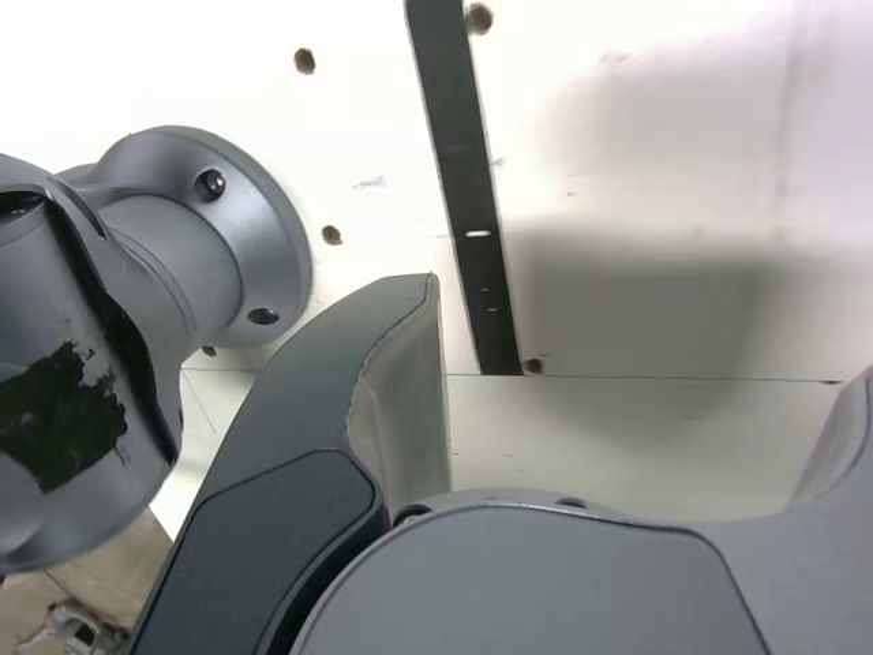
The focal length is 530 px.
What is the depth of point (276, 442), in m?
0.078
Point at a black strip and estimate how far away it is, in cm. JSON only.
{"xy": [438, 27], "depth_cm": 17.1}
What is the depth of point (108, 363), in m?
0.165
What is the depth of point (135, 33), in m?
0.200
